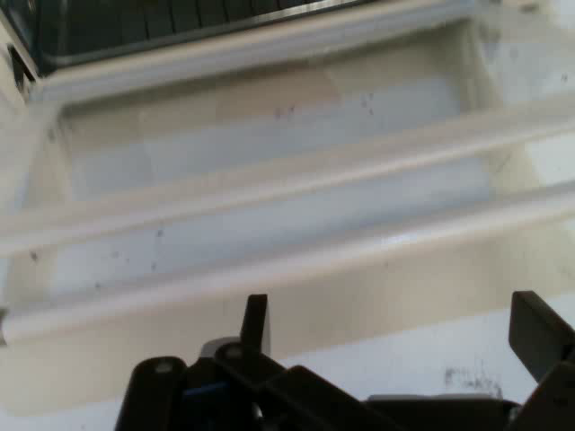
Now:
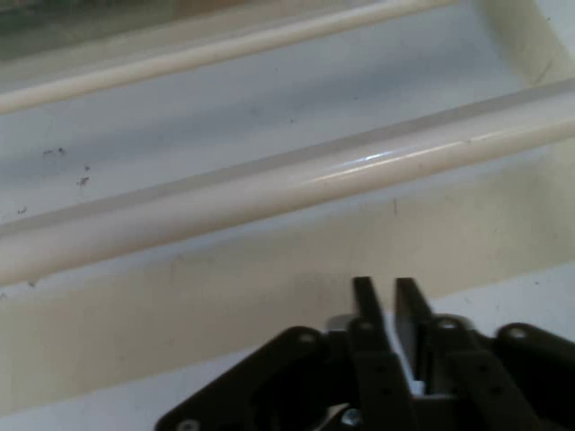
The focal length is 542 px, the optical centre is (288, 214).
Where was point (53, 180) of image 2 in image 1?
[137, 231]
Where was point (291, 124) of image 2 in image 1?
[313, 195]
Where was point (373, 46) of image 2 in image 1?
[376, 135]
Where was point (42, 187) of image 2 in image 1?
[129, 236]
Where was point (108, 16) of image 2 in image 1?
[174, 101]
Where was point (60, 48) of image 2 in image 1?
[138, 125]
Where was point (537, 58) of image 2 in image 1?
[499, 151]
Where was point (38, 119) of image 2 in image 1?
[124, 183]
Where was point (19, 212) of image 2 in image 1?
[113, 255]
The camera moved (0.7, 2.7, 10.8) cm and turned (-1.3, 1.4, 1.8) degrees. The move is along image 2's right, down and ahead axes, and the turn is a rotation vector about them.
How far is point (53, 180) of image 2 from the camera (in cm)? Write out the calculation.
Match in image 1: (137, 231)
Lens distortion: small
With the camera's turn undone = (137, 231) rotated by (1.3, -1.4, -1.8) degrees = (123, 224)
Disparity in x = 123 − 53 = 70 px
Pixels from centre = 123 − 288 = -165 px
Depth = (focal length × move right − pixels from centre × move ahead) ÷ disparity = (542 × 0.7 − (-165) × 10.8) ÷ 70 = (379.4 − (-1782)) ÷ 70 = 2161.4 ÷ 70 = 30.9 cm
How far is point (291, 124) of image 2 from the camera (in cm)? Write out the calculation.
Match in image 1: (313, 195)
Lens distortion: small
With the camera's turn undone = (313, 195) rotated by (1.3, -1.4, -1.8) degrees = (299, 182)
Disparity in y = 182 − 124 = 58 px
Pixels from centre = 182 − 214 = -32 px
Depth = (focal length × move down − pixels from centre × move ahead) ÷ disparity = (542 × 2.7 − (-32) × 10.8) ÷ 58 = (1463.4 − (-345.6)) ÷ 58 = 1809 ÷ 58 = 31.2 cm
